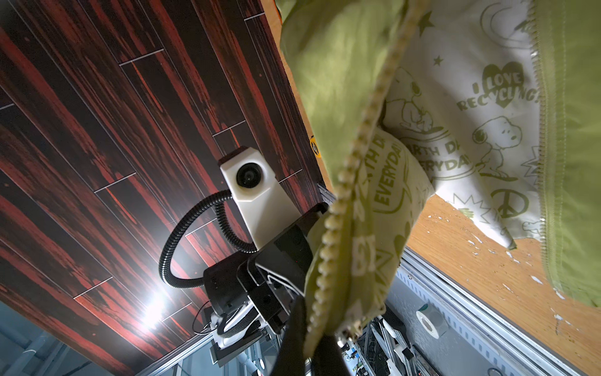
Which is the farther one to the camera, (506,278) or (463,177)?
(506,278)

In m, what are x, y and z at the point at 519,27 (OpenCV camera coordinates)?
(0.151, -0.105, 0.148)

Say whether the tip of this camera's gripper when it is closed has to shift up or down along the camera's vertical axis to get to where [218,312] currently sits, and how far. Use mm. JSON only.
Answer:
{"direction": "down", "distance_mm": 80}

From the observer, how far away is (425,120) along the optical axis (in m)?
0.171

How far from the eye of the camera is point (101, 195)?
58.0 centimetres

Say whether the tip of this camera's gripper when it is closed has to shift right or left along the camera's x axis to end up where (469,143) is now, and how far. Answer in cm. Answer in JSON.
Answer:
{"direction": "right", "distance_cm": 15.4}

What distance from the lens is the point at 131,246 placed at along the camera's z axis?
2.104 feet

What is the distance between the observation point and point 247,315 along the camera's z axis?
26.0 centimetres

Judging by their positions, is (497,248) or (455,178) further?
(497,248)

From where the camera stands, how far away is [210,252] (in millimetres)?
743

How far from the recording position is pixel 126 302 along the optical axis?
2.234 feet

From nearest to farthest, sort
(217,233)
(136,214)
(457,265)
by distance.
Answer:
(457,265)
(136,214)
(217,233)

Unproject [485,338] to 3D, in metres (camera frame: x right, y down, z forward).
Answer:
(0.285, 0.227, 0.334)

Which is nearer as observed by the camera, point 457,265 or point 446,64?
point 446,64

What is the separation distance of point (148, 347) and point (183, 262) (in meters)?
0.332

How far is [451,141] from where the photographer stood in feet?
0.546

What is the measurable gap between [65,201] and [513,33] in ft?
2.933

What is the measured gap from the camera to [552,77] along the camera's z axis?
144mm

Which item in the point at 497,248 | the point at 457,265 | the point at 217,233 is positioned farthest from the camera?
the point at 217,233

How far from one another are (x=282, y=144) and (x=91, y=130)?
50.7 cm

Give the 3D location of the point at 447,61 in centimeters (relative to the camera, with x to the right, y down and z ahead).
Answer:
(11.7, -9.6, 17.4)

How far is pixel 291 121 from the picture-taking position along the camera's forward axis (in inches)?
28.58

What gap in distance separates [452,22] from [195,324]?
40.54 inches

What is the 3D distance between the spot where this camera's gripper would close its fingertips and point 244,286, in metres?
0.100

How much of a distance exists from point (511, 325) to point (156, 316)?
0.951 m

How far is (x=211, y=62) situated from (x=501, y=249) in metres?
0.725

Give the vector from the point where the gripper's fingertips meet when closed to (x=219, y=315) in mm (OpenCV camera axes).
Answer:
(-95, 83, 137)
